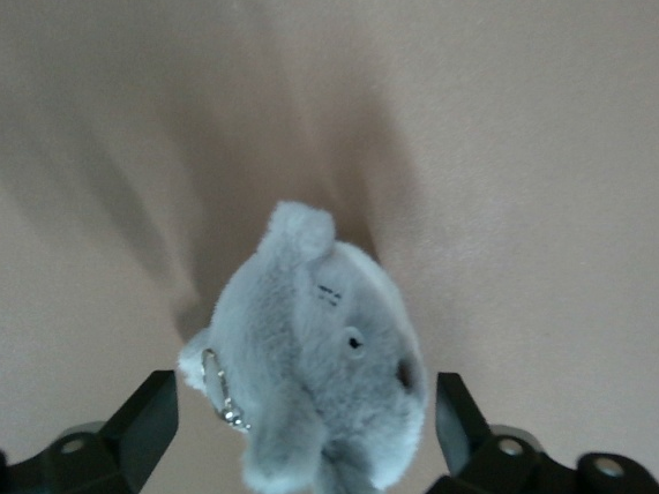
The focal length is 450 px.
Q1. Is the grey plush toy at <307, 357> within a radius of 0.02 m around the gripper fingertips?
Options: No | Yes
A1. No

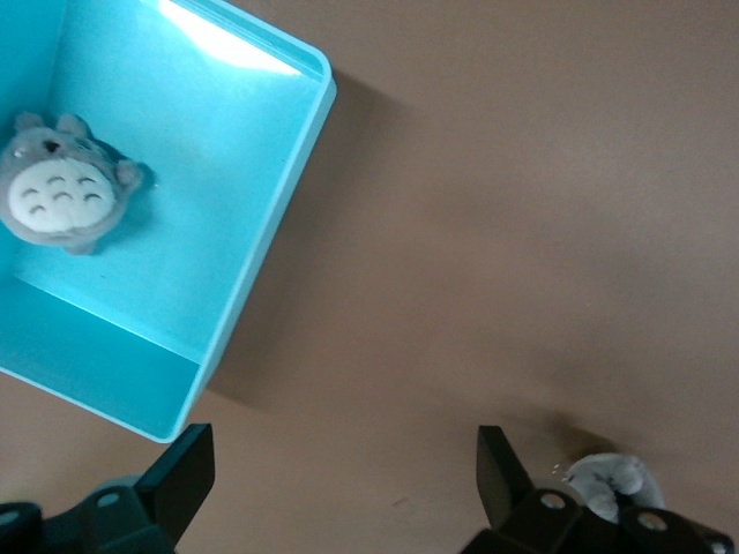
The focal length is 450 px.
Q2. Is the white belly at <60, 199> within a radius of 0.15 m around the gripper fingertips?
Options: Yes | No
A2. No

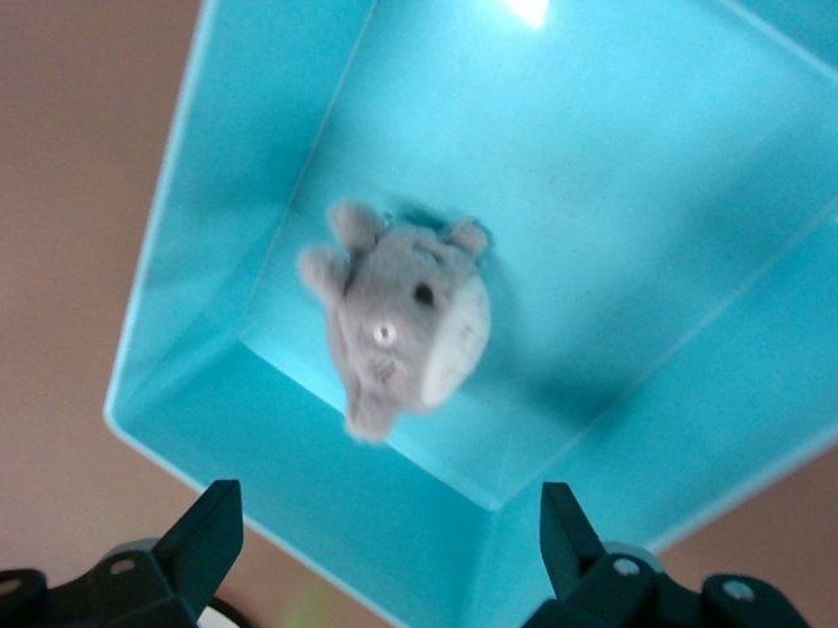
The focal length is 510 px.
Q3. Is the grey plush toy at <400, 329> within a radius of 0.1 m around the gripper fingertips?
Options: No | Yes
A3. Yes

